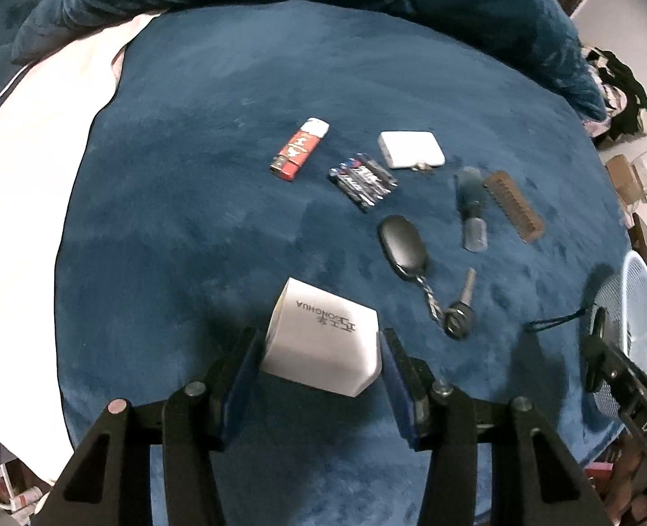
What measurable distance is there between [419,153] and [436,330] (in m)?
0.172

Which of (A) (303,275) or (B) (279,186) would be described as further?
(B) (279,186)

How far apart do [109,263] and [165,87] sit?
0.735ft

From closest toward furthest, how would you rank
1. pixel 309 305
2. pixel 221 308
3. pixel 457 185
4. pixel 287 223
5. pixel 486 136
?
pixel 309 305
pixel 221 308
pixel 287 223
pixel 457 185
pixel 486 136

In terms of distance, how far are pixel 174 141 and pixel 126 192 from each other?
0.068m

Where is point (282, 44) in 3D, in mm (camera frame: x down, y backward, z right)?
(-308, -306, -58)

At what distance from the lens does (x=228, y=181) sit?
0.726 feet

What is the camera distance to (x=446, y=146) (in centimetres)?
28.2

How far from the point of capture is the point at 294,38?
1.037 ft

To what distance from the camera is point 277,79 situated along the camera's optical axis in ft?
0.907

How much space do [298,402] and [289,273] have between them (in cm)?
9.3

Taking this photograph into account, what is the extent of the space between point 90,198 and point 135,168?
0.178 ft

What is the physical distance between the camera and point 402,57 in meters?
0.339

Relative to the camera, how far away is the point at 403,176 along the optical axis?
0.835 feet

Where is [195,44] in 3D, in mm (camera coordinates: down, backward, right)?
(-322, -288, -188)

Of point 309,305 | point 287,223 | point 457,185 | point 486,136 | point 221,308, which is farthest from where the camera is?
point 486,136

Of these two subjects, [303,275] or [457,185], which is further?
[457,185]

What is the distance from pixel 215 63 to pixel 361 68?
7.62 inches

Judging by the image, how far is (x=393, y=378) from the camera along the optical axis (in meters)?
0.088

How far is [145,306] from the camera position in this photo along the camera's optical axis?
0.582 ft

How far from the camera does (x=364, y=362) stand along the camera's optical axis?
9.9 cm

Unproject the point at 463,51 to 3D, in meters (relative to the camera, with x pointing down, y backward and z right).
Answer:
(-0.437, -0.402, 0.288)

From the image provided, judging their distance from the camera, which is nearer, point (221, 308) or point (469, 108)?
point (221, 308)
